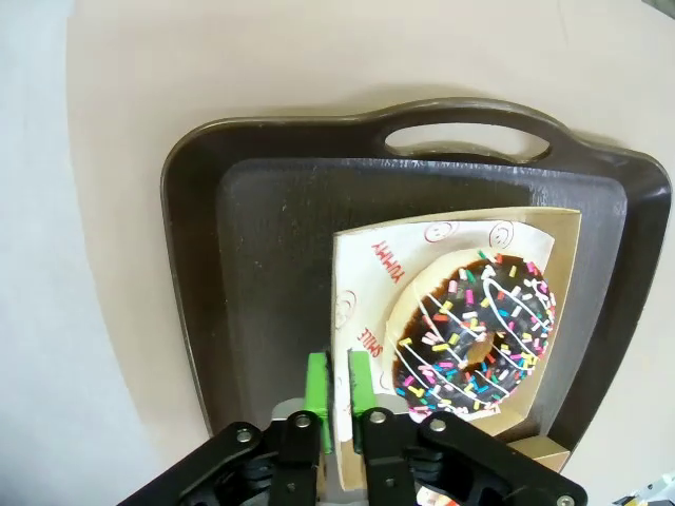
Quick one: depth of the purple donut at x=474, y=333, in millimetres? Answer: 164
Which is the far one, pixel x=47, y=336 or pixel x=159, y=444? Answer: pixel x=159, y=444
Out of pixel x=43, y=293 and pixel x=599, y=61, which is closer in? Answer: pixel x=599, y=61
Tell me which of pixel x=30, y=396 and pixel x=426, y=363 is more distant from the lens. Answer: pixel x=30, y=396
